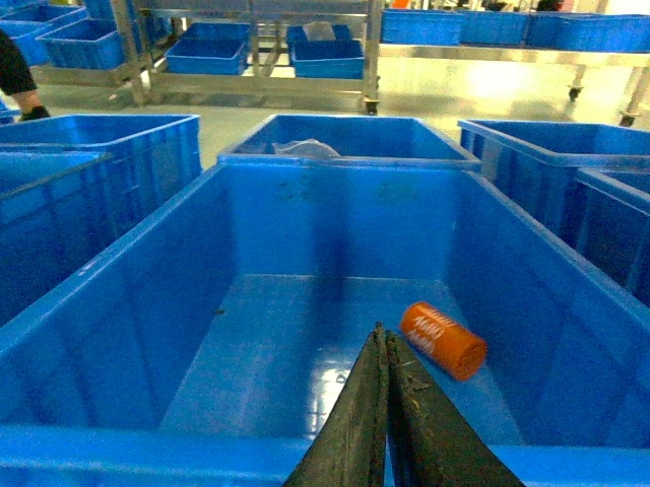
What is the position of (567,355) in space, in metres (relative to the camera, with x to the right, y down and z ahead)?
(0.159, 0.070, 0.274)

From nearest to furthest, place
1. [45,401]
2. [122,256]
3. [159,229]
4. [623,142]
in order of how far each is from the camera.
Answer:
[45,401] → [122,256] → [159,229] → [623,142]

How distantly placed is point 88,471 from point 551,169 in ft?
2.017

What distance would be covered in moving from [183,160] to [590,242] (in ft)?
2.489

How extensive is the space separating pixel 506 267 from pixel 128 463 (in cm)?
34.2

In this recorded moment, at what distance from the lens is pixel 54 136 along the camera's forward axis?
0.911 metres

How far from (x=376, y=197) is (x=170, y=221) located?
271 mm

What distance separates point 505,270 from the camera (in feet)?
1.252

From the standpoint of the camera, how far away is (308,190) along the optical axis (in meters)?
0.523

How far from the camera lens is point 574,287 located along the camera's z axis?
0.269 m

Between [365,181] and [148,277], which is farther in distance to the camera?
[365,181]

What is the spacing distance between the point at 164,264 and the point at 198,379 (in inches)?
5.13

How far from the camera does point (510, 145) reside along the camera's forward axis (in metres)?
0.677

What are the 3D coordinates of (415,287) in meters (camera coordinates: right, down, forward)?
(0.114, 0.049, 0.557)

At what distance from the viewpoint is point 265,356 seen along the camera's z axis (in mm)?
428

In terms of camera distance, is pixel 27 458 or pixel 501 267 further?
pixel 501 267

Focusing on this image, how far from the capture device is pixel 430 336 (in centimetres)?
40.0

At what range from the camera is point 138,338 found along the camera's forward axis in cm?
29.1

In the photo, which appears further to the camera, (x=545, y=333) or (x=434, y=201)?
(x=434, y=201)

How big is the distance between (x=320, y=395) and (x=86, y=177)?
0.389 meters

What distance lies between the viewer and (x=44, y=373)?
19.8 centimetres

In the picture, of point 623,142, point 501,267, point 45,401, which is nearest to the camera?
point 45,401

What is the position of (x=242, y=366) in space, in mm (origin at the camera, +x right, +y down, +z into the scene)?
(-92, 117, 414)
